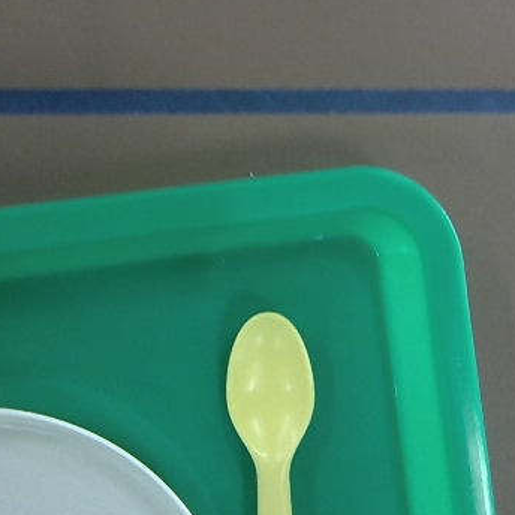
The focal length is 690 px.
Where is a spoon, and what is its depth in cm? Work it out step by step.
Location: (268, 370)
Opposite edges: (235, 427), (306, 427)
Apparent span = 306 − 235 = 71 px
Physical span ≈ 2.7 cm
Distance from the camera = focal length × physical span / apparent span = 690 × 2.7 / 71 = 26.2 cm
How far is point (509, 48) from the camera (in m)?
0.287
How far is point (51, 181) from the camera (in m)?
0.265
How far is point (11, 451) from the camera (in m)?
0.248
